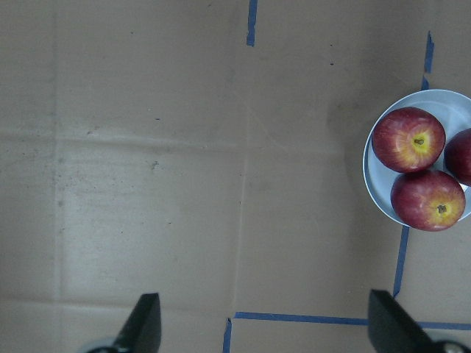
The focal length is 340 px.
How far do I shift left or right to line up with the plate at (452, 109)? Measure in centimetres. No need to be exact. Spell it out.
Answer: Twenty-seven centimetres right
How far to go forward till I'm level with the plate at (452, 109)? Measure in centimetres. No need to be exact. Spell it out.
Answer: Thirty-one centimetres
